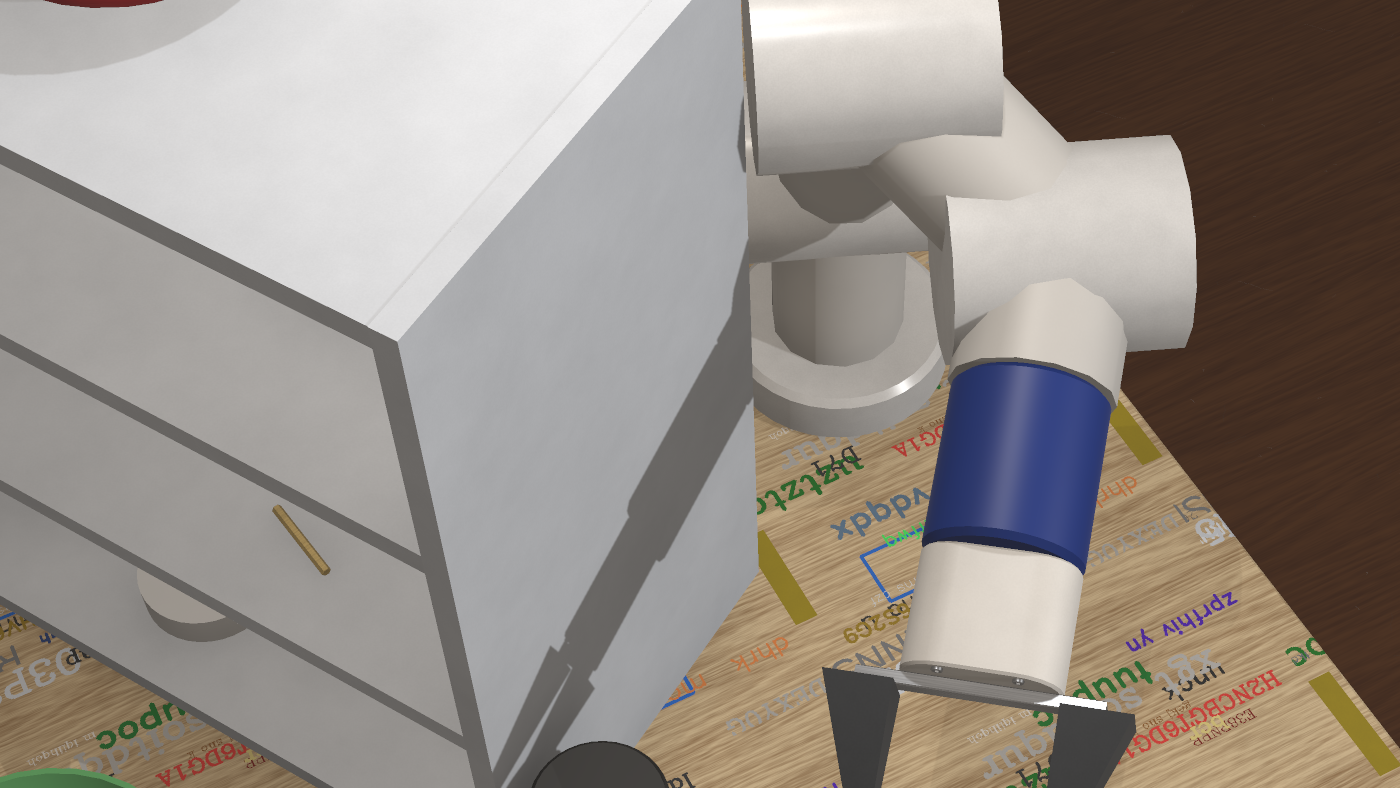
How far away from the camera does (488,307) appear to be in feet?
2.987

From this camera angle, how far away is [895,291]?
4.424ft

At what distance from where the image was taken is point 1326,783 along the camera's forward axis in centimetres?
125.1

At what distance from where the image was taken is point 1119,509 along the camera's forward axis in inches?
53.35

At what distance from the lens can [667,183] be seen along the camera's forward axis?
100.8 cm

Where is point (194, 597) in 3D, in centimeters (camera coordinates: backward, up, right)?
(-116.4, -9.6, -23.9)

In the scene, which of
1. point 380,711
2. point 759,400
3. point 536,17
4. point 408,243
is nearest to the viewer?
point 408,243

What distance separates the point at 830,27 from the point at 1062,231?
0.437 ft

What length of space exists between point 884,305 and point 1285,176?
4.446 feet

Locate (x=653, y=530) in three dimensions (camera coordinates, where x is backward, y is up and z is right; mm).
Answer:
(-1166, -65, -22)

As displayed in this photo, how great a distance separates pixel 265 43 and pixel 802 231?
0.389 metres

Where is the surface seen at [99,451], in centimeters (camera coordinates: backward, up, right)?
(-120.4, -2.8, -29.4)

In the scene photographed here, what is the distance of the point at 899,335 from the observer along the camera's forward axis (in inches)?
54.67

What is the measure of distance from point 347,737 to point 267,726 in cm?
4.3

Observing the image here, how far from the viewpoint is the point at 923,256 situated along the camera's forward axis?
146.8cm

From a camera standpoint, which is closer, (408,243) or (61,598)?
(408,243)

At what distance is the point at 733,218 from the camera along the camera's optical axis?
3.571 ft

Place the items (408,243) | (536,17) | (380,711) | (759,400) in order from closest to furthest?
(408,243) < (536,17) < (380,711) < (759,400)

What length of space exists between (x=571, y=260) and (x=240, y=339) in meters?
0.177

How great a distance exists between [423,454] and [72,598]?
1.594 feet

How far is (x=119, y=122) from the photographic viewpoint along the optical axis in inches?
36.48

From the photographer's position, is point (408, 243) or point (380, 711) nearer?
point (408, 243)

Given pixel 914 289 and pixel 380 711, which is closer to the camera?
pixel 380 711
